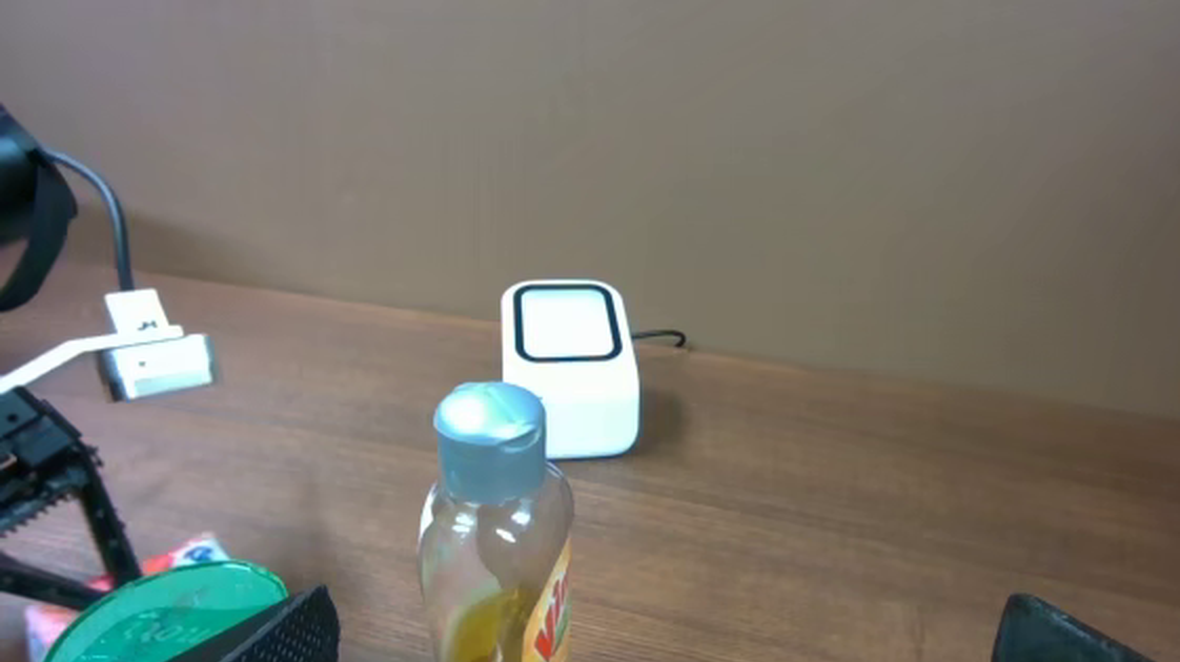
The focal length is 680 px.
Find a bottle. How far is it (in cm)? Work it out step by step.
Position in the image: (501, 505)
Edges: (421, 571), (566, 568)
Size in the image = √((566 − 421)² + (571 − 568)²) = 145 px
Physical size ≈ 4.3 cm
Distance = focal length × physical size ÷ size in the image = 680 × 4.3 ÷ 145 = 20.2 cm
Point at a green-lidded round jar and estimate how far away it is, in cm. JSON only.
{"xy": [175, 608], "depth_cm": 22.0}
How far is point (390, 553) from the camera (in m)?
0.370
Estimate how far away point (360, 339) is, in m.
0.616
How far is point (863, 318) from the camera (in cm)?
60.2
